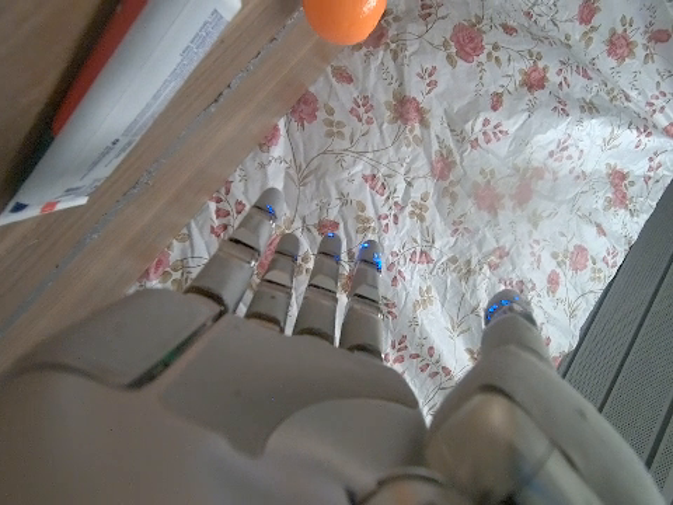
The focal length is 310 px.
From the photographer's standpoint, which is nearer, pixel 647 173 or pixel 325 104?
pixel 325 104

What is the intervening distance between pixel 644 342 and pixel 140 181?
190.4 cm

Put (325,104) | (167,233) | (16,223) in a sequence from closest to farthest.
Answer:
1. (16,223)
2. (167,233)
3. (325,104)

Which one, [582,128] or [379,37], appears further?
[582,128]

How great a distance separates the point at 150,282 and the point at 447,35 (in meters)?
0.714

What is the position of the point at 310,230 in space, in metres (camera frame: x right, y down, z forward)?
(-0.048, -0.037, 0.601)

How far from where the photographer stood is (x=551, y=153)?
70.2cm

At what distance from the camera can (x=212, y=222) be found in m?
0.552

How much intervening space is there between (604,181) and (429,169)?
49.0cm

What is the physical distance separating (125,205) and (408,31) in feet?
2.004

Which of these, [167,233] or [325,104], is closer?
[167,233]

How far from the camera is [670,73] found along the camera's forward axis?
76.4cm

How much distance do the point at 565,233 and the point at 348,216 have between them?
0.530m

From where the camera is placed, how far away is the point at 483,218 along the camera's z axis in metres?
0.661

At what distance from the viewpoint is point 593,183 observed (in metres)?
0.751

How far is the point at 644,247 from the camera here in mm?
1494

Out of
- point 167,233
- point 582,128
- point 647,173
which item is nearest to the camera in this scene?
point 167,233

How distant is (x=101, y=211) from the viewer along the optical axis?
0.872 ft

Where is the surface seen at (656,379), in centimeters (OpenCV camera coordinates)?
(132.1, 48.4, 123.0)

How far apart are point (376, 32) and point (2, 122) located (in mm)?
640

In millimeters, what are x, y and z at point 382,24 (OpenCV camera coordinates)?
(92, -418, 635)

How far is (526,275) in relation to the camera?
68.2 cm

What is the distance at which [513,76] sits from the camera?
67.5cm
